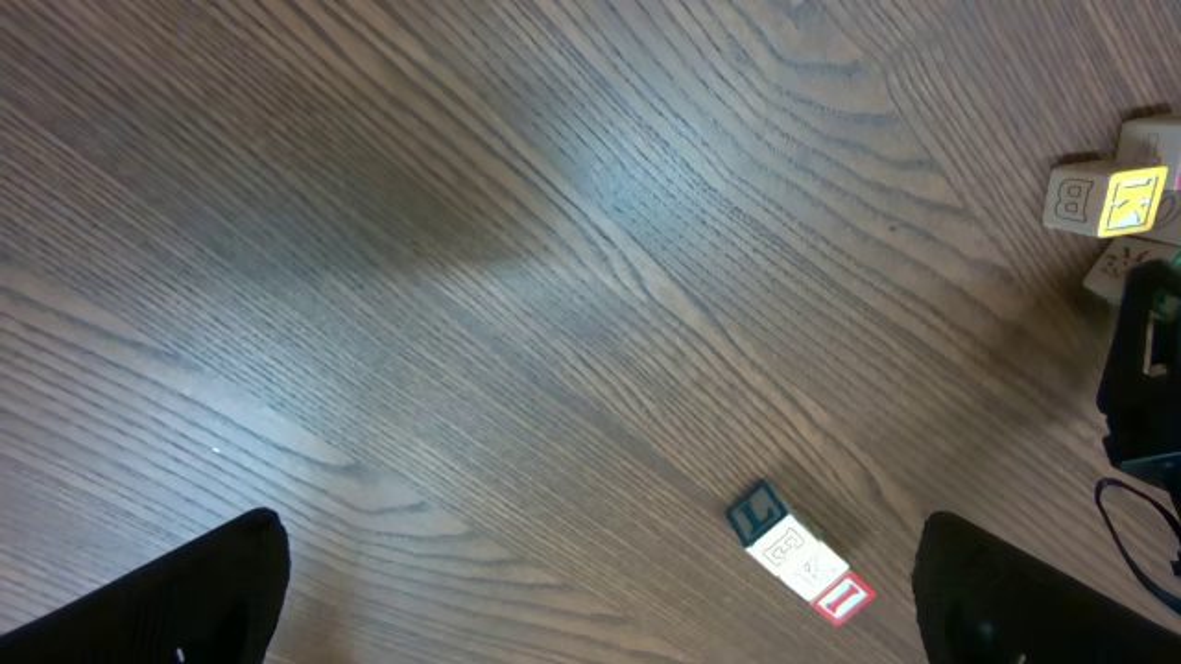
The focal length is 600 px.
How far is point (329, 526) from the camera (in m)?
0.290
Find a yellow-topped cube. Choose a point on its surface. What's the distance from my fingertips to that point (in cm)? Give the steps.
Where the fingertips would meet: at (587, 545), depth ≈ 9.5 cm
Yellow-topped cube: at (1104, 192), depth ≈ 26.7 cm
Ahead = object depth − fingertip depth = 26.7 − 9.5 = 17.2 cm
Right of the fingertips ≈ 23.1 cm
Down from the fingertips ≈ -9.7 cm
Distance = √(ahead² + right² + down²) = √(17.2² + 23.1² + (-9.7)²) = 30.4 cm
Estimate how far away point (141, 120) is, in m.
0.215
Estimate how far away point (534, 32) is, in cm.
22.8
